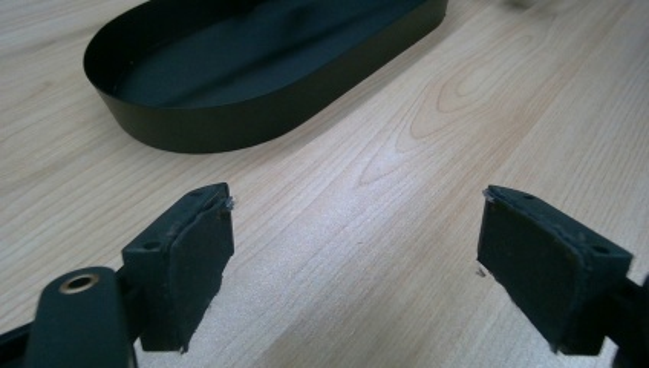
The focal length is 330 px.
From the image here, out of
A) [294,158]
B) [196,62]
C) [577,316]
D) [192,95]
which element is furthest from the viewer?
[196,62]

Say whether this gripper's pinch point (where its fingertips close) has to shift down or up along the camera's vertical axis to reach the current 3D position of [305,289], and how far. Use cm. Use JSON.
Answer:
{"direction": "down", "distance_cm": 3.4}

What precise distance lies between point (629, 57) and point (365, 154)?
21.1cm

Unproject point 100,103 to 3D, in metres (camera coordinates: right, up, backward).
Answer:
(-0.146, 0.052, -0.214)

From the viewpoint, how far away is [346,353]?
0.383 feet

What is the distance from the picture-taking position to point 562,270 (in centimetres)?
6.6

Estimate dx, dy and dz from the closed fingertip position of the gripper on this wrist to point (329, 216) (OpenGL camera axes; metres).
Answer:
(-0.007, -0.008, -0.040)

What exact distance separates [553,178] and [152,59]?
0.27 metres

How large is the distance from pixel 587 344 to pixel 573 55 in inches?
9.55

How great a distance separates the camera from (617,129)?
185 mm

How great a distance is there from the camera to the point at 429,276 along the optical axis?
134mm

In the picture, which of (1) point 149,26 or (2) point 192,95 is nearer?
(2) point 192,95

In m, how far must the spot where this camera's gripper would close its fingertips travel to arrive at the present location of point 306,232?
0.04

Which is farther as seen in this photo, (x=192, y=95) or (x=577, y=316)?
(x=192, y=95)

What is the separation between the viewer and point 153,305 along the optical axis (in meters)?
0.07

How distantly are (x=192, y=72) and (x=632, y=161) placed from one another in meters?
0.27

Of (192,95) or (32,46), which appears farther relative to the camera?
(32,46)

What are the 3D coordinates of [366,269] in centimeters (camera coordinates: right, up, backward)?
(1.7, -3.5, -13.7)

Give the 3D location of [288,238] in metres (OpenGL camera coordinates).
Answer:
(-0.016, -0.024, -0.147)

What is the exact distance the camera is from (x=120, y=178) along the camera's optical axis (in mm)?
172

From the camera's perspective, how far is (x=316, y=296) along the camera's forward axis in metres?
0.13

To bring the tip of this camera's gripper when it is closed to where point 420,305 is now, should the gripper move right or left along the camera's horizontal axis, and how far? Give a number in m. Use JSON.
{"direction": "right", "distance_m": 0.027}

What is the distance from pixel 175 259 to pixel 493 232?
0.256ft

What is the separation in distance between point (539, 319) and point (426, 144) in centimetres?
12.0

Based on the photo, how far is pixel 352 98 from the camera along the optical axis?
209mm

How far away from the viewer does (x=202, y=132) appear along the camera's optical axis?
171 mm

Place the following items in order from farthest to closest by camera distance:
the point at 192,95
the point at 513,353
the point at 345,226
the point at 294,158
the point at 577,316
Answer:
the point at 192,95 > the point at 294,158 > the point at 345,226 > the point at 513,353 > the point at 577,316
